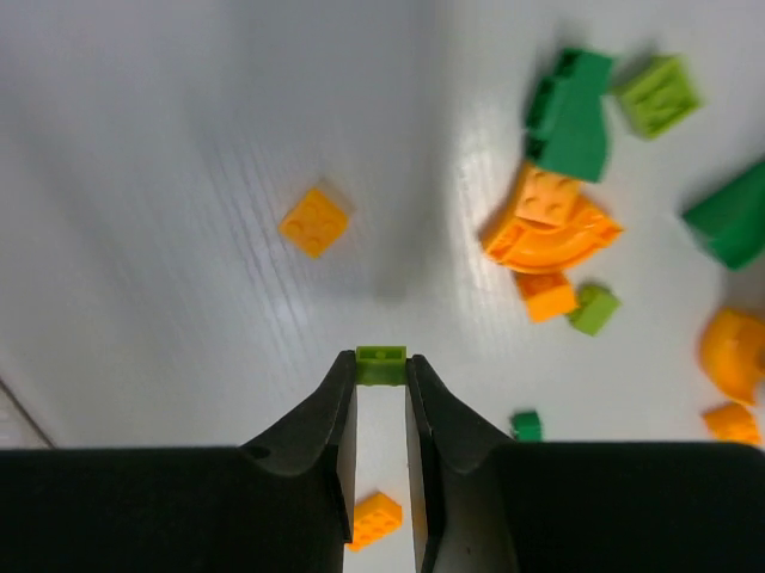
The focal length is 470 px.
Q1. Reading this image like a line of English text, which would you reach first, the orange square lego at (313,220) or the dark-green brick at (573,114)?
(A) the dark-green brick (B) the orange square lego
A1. (B)

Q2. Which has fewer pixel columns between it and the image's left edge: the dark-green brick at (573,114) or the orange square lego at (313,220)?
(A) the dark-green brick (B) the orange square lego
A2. (B)

